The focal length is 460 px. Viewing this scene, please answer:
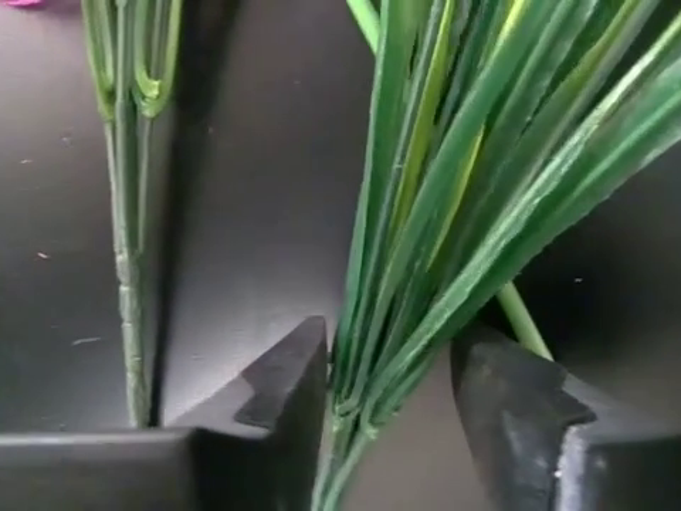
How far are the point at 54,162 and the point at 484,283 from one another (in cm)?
12.6

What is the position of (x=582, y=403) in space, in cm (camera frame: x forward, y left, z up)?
(6.4, -3.4, -2.1)

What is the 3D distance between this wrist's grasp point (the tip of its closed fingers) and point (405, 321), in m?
0.018

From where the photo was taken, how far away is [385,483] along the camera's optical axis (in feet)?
0.406

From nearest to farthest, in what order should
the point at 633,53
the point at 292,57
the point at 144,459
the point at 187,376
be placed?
the point at 144,459, the point at 633,53, the point at 292,57, the point at 187,376

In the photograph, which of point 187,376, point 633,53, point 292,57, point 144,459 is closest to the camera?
point 144,459

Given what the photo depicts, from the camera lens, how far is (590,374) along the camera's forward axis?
10.0cm

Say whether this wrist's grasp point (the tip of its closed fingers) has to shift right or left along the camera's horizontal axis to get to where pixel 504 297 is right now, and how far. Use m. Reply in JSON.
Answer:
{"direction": "right", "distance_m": 0.022}

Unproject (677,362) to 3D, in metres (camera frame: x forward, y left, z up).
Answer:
(0.093, -0.070, -0.022)

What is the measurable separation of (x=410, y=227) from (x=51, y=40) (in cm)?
11.5

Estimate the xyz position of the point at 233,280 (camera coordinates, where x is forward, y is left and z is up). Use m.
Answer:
(0.126, 0.029, -0.007)

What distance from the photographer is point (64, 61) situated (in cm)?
12.8

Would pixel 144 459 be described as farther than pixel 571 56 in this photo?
No

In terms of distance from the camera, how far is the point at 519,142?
8.6cm

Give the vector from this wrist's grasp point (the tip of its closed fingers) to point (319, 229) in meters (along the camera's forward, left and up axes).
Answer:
(0.005, 0.019, 0.025)

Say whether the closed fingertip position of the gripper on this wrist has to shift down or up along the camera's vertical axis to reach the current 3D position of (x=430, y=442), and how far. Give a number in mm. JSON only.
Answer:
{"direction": "down", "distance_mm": 29}

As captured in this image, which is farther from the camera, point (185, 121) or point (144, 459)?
point (185, 121)

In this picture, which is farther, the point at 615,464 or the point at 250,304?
the point at 250,304

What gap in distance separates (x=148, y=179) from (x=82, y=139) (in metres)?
0.024

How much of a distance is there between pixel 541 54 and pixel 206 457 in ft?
0.269

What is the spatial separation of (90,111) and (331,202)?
2.94 inches

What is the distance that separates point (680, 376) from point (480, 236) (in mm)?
54

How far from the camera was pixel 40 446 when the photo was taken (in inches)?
1.38

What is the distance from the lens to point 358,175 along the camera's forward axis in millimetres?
108

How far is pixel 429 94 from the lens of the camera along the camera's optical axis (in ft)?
0.286

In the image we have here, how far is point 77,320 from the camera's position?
14.8cm

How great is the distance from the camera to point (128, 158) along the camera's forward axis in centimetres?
11.3
